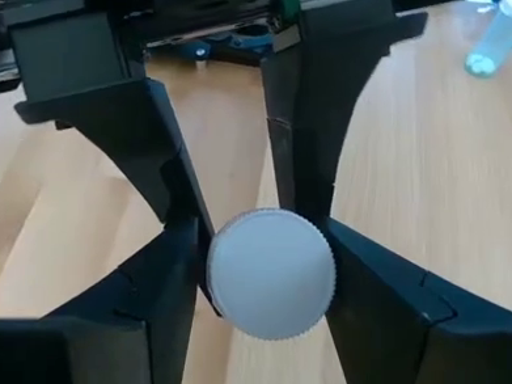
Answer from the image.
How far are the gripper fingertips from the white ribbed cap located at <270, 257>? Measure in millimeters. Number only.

16

